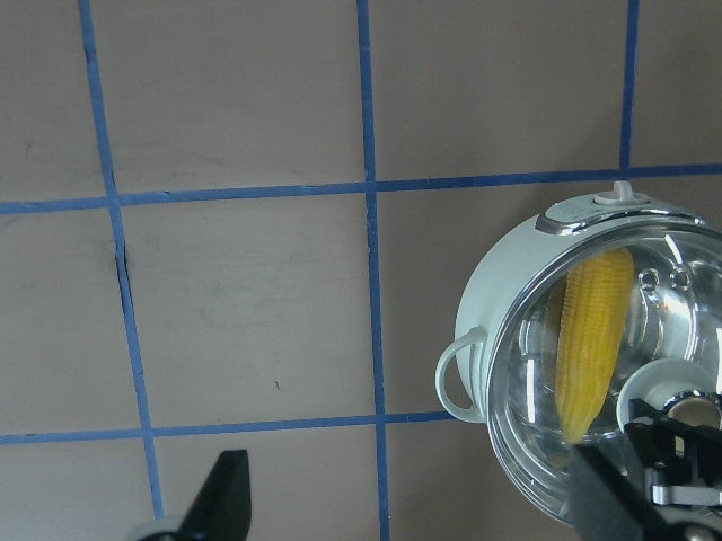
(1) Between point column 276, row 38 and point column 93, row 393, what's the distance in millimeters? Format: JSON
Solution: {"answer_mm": 391}
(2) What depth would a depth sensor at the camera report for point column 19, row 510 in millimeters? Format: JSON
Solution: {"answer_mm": 555}
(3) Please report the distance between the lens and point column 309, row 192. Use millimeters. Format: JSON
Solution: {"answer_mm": 490}
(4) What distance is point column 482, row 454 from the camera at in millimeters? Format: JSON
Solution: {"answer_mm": 555}
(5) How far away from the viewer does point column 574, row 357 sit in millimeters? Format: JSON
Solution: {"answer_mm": 439}
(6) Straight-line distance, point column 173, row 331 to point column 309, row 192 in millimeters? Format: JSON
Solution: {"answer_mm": 194}
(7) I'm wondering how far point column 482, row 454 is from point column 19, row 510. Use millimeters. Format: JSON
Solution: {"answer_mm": 498}
